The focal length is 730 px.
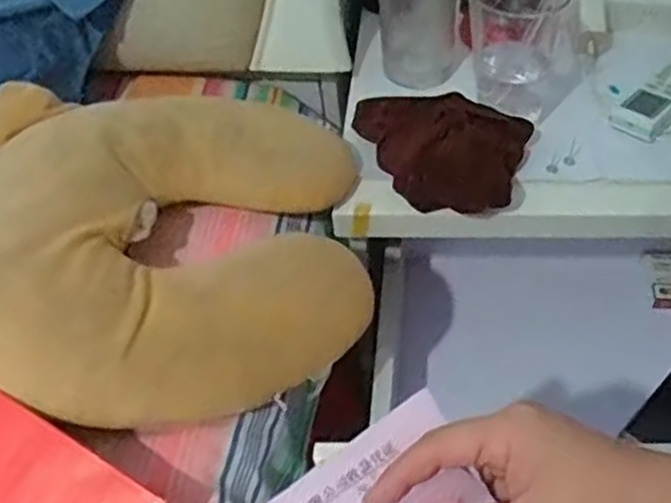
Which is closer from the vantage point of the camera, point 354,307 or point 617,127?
point 354,307

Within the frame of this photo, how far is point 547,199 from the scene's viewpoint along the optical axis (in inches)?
23.34

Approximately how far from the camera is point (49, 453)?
462 millimetres

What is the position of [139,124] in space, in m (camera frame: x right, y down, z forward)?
(-0.144, -0.098, 0.591)

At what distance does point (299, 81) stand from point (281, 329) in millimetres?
325

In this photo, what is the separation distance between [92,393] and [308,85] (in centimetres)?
38.5

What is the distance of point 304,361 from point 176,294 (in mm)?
93

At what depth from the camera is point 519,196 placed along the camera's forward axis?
599 mm

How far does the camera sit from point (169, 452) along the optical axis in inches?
19.48

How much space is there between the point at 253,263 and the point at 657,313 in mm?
431

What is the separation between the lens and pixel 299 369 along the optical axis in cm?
51.2

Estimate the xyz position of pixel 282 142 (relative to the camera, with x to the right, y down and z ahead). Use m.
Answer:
(-0.040, -0.087, 0.600)

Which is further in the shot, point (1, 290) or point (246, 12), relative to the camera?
point (246, 12)

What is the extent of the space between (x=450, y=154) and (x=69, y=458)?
318mm

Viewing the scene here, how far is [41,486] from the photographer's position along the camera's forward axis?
46.0cm

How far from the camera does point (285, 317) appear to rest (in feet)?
1.65

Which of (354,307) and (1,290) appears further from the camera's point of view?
(354,307)

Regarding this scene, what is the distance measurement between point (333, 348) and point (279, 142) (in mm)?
179

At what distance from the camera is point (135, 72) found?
726 mm

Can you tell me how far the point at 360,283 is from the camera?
21.45 inches

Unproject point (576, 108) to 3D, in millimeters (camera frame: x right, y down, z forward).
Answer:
(226, -134, 657)

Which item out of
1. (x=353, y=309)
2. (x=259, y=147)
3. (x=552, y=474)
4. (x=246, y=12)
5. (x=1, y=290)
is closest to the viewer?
(x=552, y=474)

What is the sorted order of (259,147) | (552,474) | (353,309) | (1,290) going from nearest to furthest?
(552,474) → (1,290) → (353,309) → (259,147)
